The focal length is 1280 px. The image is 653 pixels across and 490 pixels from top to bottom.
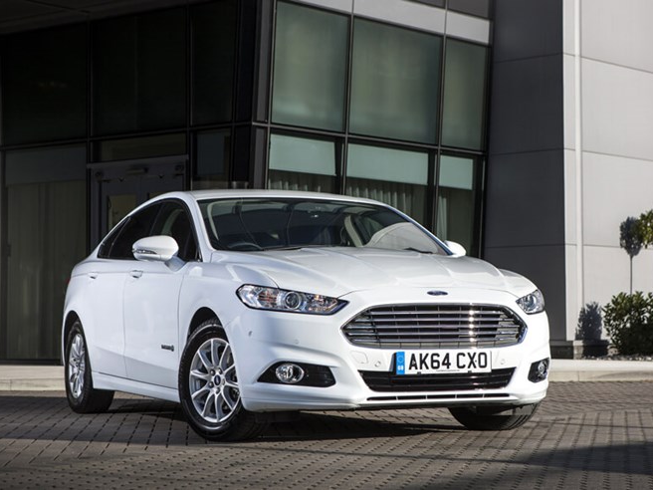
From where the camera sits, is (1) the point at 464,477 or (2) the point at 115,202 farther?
(2) the point at 115,202

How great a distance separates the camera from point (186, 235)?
8988 millimetres

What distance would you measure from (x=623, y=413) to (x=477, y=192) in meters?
10.6

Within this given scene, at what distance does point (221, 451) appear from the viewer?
7.55m

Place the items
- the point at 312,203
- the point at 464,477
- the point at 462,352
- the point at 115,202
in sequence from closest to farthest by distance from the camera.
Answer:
the point at 464,477, the point at 462,352, the point at 312,203, the point at 115,202

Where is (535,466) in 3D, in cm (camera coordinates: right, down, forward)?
(112, 119, 691)

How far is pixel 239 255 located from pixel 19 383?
6.20 meters

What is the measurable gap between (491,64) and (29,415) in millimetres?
12809

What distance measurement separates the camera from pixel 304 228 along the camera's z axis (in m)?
8.95

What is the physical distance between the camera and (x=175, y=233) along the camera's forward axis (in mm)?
9168

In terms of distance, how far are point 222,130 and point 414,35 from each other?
394 centimetres

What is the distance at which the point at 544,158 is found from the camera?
20323 mm

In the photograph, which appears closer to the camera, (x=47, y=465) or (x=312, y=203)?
(x=47, y=465)

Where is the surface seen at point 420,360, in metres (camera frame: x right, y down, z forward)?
(0.56, 0.69, 7.66)

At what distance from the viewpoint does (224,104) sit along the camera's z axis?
57.0 ft

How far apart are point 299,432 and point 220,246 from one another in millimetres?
1357

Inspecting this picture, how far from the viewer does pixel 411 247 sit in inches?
370

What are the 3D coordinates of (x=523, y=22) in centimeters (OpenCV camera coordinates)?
(317, -358, 2062)

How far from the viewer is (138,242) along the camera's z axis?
28.3ft

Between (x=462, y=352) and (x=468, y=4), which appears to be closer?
(x=462, y=352)

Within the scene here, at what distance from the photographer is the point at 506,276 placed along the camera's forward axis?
8449mm

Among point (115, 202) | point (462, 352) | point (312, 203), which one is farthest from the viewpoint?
point (115, 202)

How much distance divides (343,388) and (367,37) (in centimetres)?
1205
